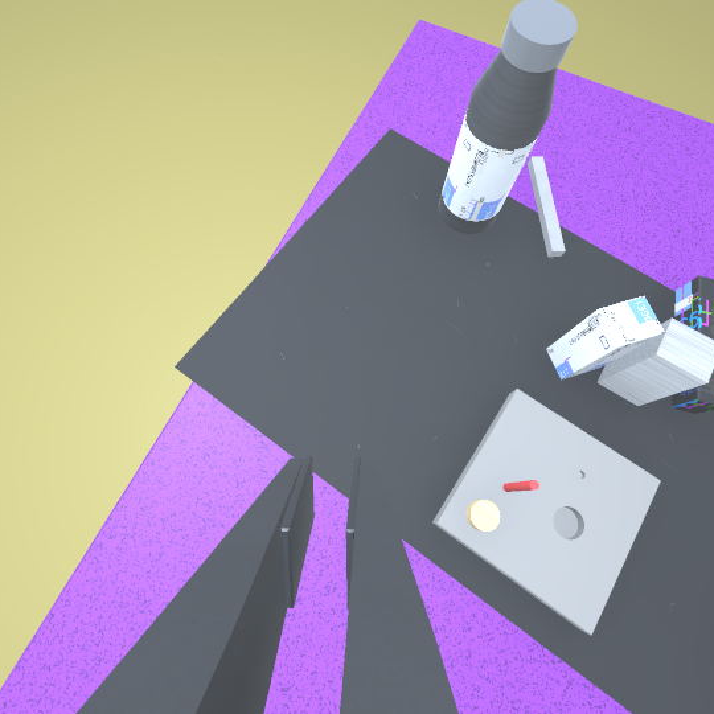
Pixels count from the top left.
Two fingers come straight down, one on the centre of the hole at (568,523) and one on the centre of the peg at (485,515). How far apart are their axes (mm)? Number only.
49
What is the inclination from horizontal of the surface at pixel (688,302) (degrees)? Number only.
90
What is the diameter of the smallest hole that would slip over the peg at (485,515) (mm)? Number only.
16
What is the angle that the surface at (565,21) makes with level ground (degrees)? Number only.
0
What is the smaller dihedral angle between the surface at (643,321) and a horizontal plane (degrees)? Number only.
0
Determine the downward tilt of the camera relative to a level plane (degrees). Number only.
71
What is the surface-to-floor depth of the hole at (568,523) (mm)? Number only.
7
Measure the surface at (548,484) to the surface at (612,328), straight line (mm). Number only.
92
